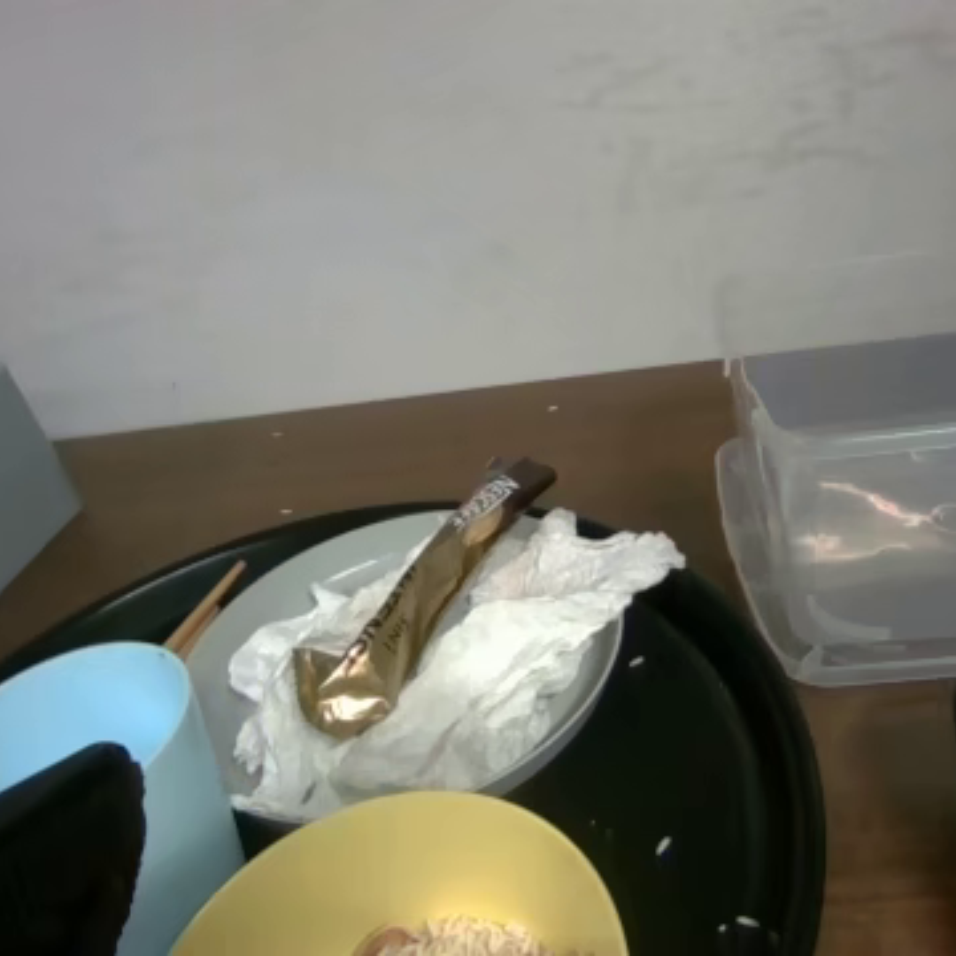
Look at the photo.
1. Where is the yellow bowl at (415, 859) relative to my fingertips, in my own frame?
Left by 3.9 centimeters / down by 13.3 centimeters / forward by 10.8 centimeters
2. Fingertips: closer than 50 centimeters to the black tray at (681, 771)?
Yes
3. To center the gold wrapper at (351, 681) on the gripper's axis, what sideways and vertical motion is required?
Left by 7.2 centimeters / down by 12.5 centimeters
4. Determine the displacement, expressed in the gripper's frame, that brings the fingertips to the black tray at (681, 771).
Right by 4.5 centimeters / down by 14.7 centimeters / forward by 15.8 centimeters
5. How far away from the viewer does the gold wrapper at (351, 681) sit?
~31.1 centimeters
